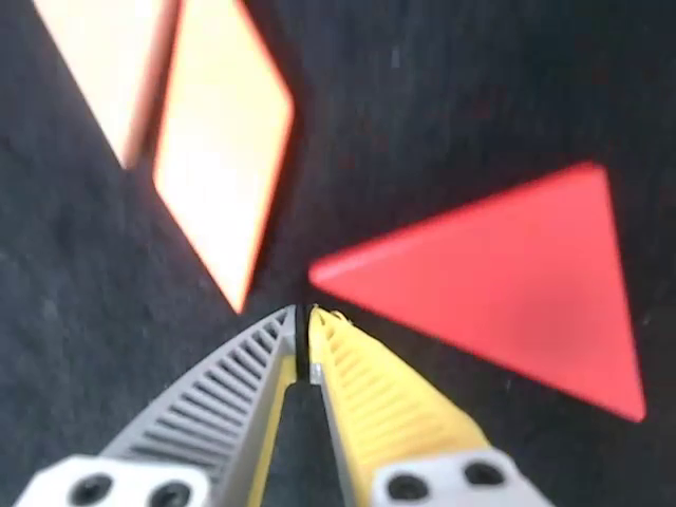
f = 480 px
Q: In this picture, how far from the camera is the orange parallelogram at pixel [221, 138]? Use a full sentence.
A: The camera is separated from the orange parallelogram at pixel [221, 138] by 0.106 m.
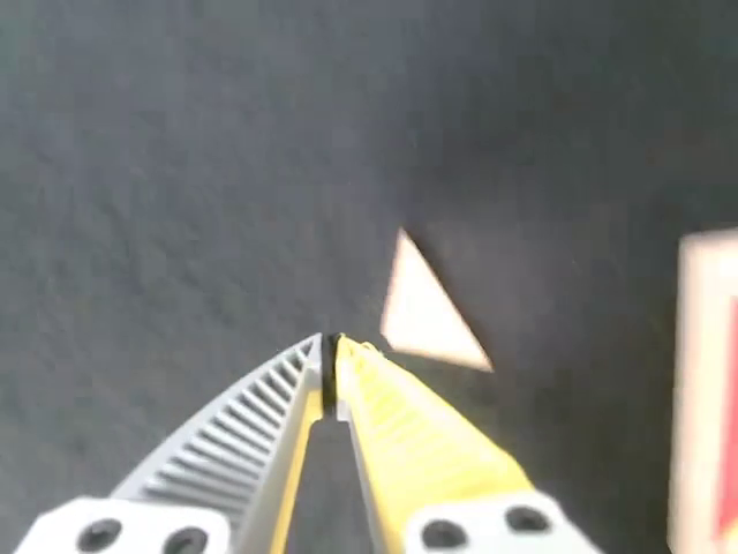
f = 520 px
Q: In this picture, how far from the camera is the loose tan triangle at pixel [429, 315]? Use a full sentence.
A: The camera is separated from the loose tan triangle at pixel [429, 315] by 0.170 m.
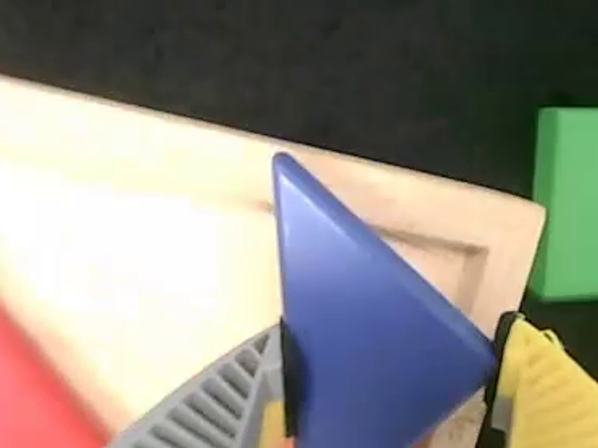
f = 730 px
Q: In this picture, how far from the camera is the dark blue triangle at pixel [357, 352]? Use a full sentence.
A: The camera is separated from the dark blue triangle at pixel [357, 352] by 0.117 m.
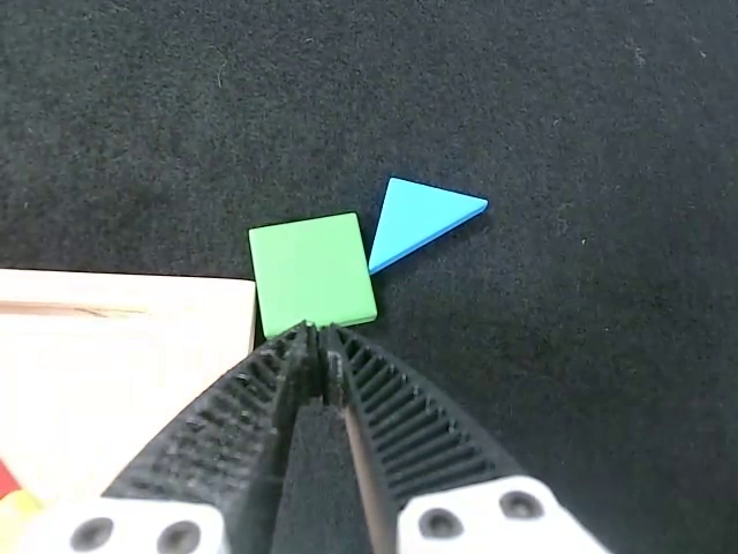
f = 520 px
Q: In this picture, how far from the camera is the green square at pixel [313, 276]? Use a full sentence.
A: The camera is separated from the green square at pixel [313, 276] by 0.165 m.
